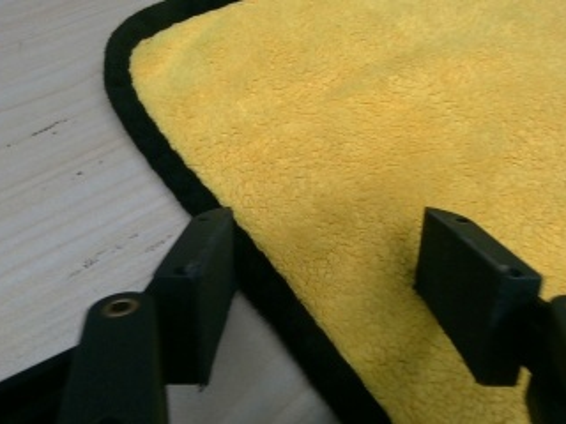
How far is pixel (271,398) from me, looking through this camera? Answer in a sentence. Measured from the camera, pixel (271,398) is 9.6 centimetres away.
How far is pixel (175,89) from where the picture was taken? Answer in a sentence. The estimated depth of pixel (175,89) from the camera is 15.0 centimetres.
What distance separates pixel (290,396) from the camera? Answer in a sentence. Measured from the camera, pixel (290,396) is 9.6 centimetres away.
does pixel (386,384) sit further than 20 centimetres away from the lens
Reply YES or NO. NO
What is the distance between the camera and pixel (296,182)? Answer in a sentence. The camera is separated from pixel (296,182) by 12.8 centimetres.
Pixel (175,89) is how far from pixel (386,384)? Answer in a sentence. As the crow flies, pixel (386,384) to pixel (175,89) is 12.6 centimetres.
